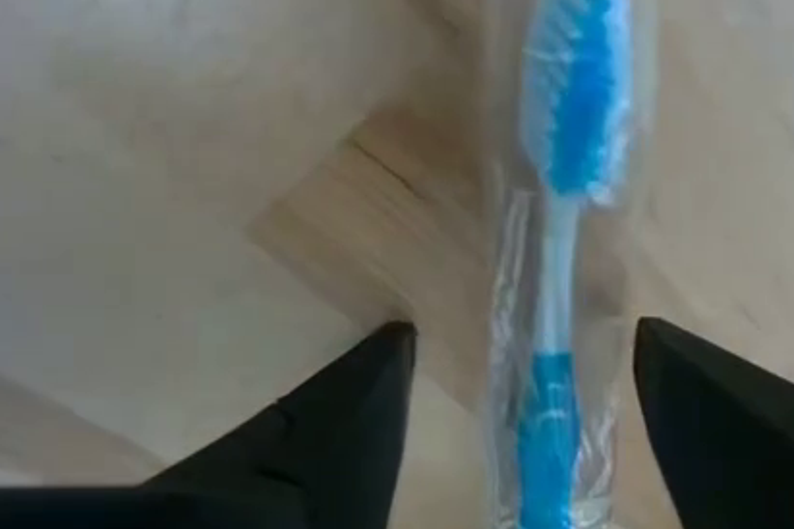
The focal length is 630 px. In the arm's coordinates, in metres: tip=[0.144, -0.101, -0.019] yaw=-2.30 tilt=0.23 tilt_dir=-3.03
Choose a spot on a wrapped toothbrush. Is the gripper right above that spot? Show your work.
Wrapped toothbrush: pixel (557, 271)
Where the gripper would land: (533, 351)
Gap right in the image: about 0.001 m
Gap up in the image: about 0.020 m
Image right, in the arm's axes = (cos(yaw), sin(yaw)) = (cos(-2.30), sin(-2.30)) = (-0.666, -0.746)
Image up, in the arm's axes = (-sin(yaw), cos(yaw)) = (0.746, -0.666)
Move = gap right * image right + gap up * image up = 0.001 * (-0.666, -0.746) + 0.020 * (0.746, -0.666) = (0.014, -0.014) m
Target = tip + move = (0.144, -0.101) + (0.014, -0.014) = (0.158, -0.115) m
Distance to move = sqrt(0.014^2 + (-0.014)^2) = 0.01980 m
Lined up (within 0.02 m)? 0.01980 < 0.02, so yes
